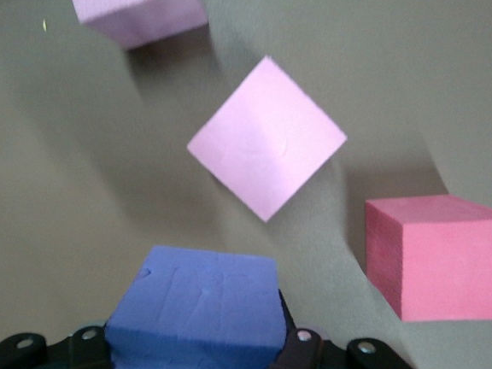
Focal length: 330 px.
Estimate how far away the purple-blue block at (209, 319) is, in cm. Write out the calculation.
Actual size ≈ 6.0 cm
Edges: (109, 319), (284, 319)
Size in pixels = 284 − 109 = 175 px
Distance from the camera = focal length × actual size / size in pixels = 330 × 6.0 / 175 = 11.3 cm
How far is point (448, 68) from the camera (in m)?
0.21
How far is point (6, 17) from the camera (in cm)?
22.7
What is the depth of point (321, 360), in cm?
10.4
